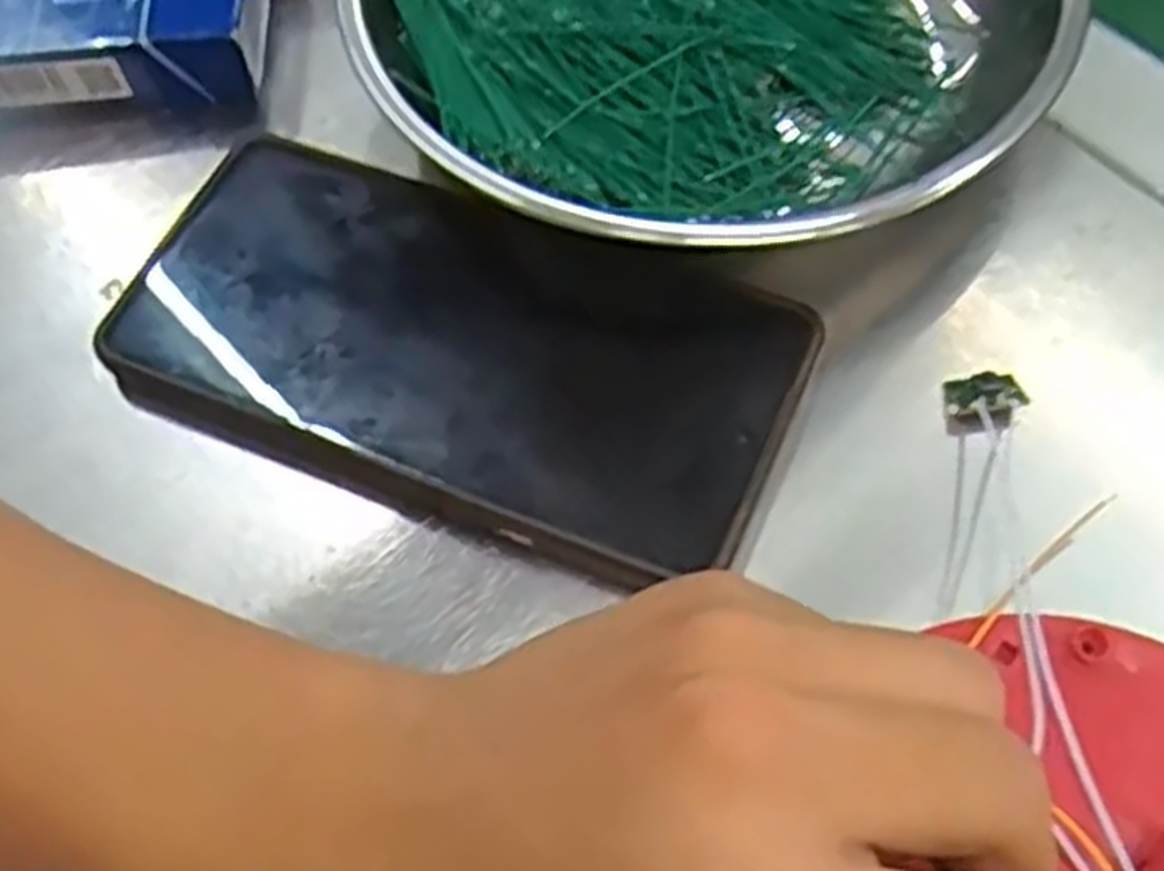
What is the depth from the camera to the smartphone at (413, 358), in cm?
28.1
